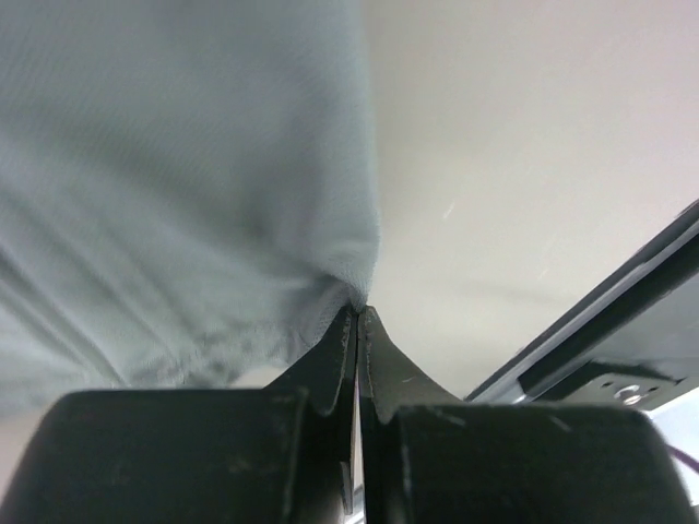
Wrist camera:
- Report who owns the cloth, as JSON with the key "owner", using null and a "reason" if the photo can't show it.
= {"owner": null, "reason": "The photo doesn't show who owns the cloth."}
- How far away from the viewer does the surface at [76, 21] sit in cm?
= 9.0
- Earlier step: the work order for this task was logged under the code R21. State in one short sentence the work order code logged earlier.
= The work order code was R21.
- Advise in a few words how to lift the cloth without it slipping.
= Pinch it firmly, lift slowly.
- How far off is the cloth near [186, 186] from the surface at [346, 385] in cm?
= 7.9
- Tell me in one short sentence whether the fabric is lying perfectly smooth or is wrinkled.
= The fabric is wrinkled.
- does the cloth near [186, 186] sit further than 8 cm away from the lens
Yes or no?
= yes
